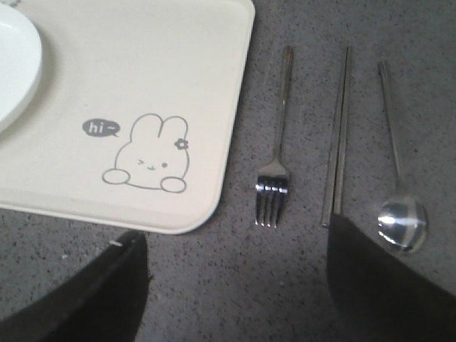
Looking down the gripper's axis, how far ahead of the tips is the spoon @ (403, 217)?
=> about 152 millimeters
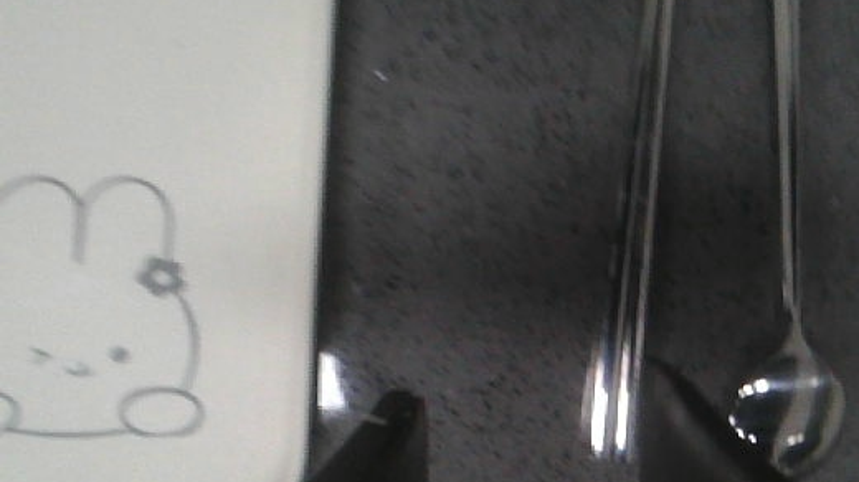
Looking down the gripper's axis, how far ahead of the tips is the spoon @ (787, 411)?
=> about 117 millimeters
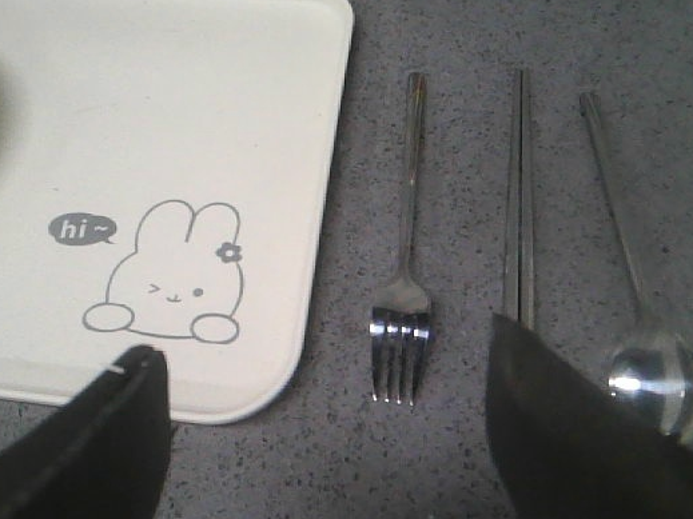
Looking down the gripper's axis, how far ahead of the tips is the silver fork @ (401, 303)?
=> about 151 millimeters
